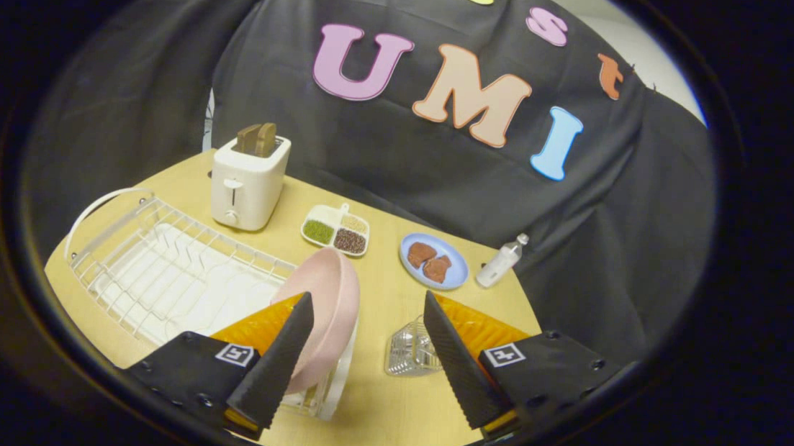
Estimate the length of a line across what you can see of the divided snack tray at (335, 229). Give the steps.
Actual span ~ 16.6 cm
Edges: (306, 215), (368, 237)
Apparent span = sqrt((368 - 306)**2 + (237 - 215)**2) = 66 px
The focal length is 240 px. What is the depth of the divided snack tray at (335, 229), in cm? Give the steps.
Distance = focal length * actual span / apparent span = 240 * 16.6 / 66 = 60.4 cm
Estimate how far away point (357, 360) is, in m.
0.297
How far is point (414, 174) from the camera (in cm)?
79.3
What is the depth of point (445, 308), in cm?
11.9
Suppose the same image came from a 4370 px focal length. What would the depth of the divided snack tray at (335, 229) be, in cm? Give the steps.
Distance = focal length * actual span / apparent span = 4370 * 16.6 / 66 = 1099.1 cm
